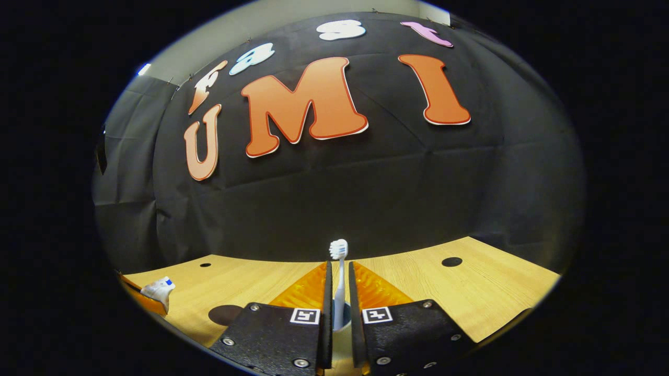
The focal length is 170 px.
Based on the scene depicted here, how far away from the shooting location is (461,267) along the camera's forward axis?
251 mm

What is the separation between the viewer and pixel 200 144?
19.13 inches

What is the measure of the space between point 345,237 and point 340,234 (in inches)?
0.63

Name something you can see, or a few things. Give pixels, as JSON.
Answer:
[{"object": "white tube", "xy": [159, 292]}]

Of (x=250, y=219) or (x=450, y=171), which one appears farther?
(x=250, y=219)

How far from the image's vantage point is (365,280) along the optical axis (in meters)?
0.101

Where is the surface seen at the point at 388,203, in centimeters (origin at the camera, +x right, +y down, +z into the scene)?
(13.6, 3.3, 41.5)

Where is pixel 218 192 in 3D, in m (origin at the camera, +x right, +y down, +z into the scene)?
(-0.428, -0.001, 0.509)

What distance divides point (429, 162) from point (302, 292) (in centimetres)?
41.6

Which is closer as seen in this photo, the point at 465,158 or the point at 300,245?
the point at 465,158

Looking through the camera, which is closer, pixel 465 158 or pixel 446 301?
pixel 446 301

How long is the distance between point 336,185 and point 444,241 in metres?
0.371

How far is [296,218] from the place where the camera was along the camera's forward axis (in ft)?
1.545

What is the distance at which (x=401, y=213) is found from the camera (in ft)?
1.357

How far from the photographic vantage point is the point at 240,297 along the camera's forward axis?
26.7cm

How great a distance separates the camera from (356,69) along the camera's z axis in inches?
13.43

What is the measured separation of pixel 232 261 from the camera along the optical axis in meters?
0.517

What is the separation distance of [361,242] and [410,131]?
14.11 inches
